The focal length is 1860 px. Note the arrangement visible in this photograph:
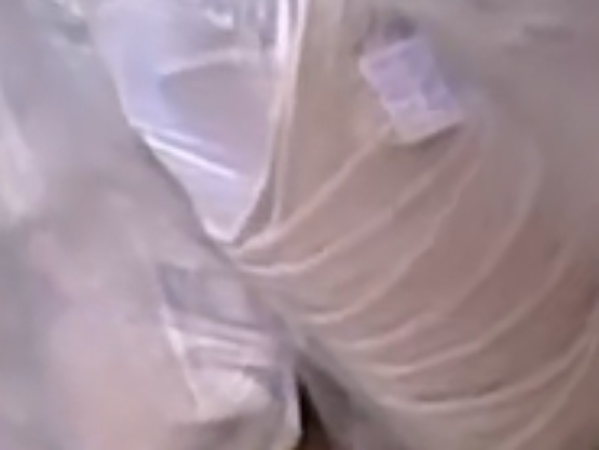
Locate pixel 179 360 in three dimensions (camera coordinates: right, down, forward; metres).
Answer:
(-0.067, 0.076, 1.032)

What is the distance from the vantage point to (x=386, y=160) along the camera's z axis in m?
0.97

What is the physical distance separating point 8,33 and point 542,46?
317 millimetres

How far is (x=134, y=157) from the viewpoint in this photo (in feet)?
3.60

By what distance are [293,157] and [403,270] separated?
8.4cm

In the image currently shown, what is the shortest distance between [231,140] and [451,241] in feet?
0.44

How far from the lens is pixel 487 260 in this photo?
3.185ft

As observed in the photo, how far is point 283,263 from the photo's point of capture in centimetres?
99.5

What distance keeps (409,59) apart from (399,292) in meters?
0.12

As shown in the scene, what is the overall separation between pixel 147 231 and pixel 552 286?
0.24 metres

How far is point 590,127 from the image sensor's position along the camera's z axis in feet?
3.45

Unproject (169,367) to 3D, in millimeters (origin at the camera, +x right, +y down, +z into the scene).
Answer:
(-72, 79, 1029)

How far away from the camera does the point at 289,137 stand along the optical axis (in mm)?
969

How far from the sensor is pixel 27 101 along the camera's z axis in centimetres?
108.7

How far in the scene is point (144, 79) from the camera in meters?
1.09

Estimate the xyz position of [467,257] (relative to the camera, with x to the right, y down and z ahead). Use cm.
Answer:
(8.9, 1.7, 98.1)

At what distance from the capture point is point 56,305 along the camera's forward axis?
3.413 ft
